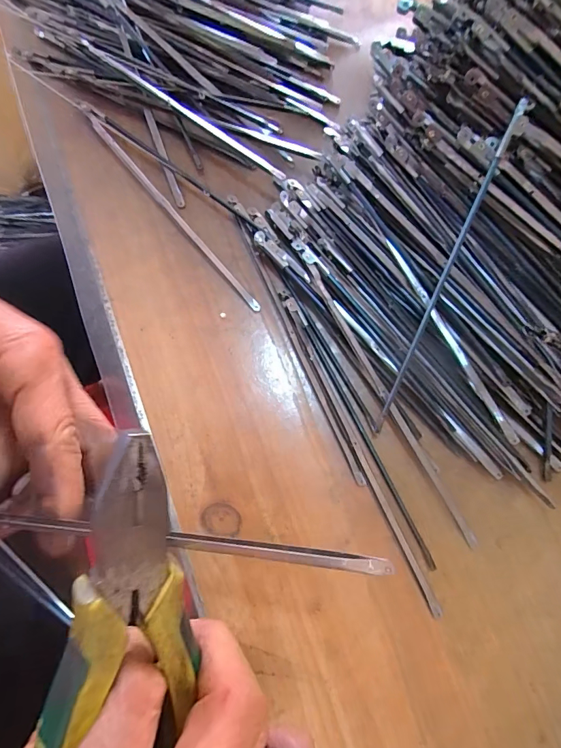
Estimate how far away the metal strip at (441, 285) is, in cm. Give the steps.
Edge pixels: (527, 98), (376, 424)
True size ≈ 18.1 cm
Size in the image = √((527 - 376)² + (424 - 98)²) = 359 px
Focal length ≈ 400 px
Distance = focal length · true size / size in the image = 400 · 18.1 / 359 = 20.2 cm
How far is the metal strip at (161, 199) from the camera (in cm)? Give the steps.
Edge pixels: (83, 111), (258, 312)
True size ≈ 16.8 cm
Size in the image = √((258 - 83)² + (312 - 111)²) = 267 px
Distance = focal length · true size / size in the image = 400 · 16.8 / 267 = 25.2 cm
